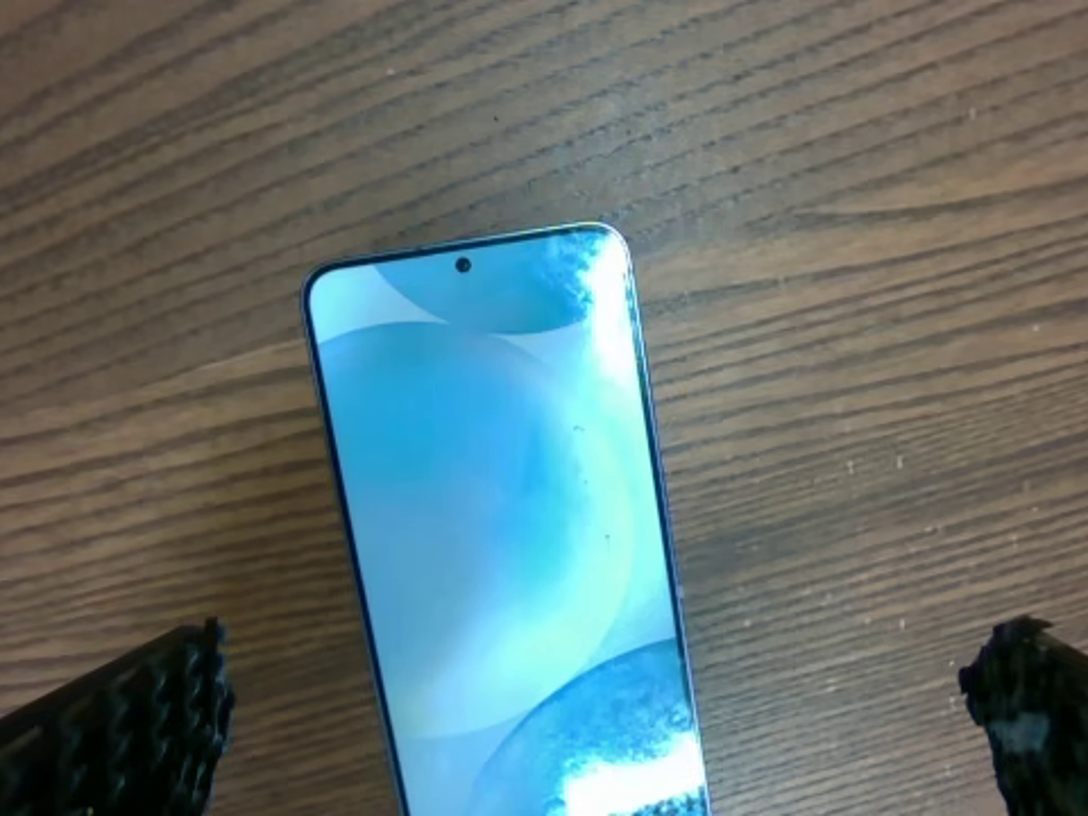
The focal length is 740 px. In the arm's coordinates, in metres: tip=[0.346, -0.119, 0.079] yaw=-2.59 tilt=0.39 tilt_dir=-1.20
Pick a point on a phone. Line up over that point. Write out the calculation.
Phone: pixel (474, 336)
Spot straight below the gripper: (551, 527)
Gap right in the picture ≈ -0.018 m
Gap up in the picture ≈ 0.045 m
Picture right, in the arm's axes = (cos(yaw), sin(yaw)) = (cos(-2.59), sin(-2.59)) = (-0.852, -0.524)
Picture up, in the arm's axes = (-sin(yaw), cos(yaw)) = (0.524, -0.852)
Move = gap right * picture right + gap up * picture up = -0.018 * (-0.852, -0.524) + 0.045 * (0.524, -0.852) = (0.039, -0.029) m
Goal = tip + move = (0.346, -0.119) + (0.039, -0.029) = (0.385, -0.148) m
Length of the move = sqrt(0.039^2 + (-0.029)^2) = 0.049 m
Lined up already (within 0.02 m)? 0.049 >= 0.02, so no
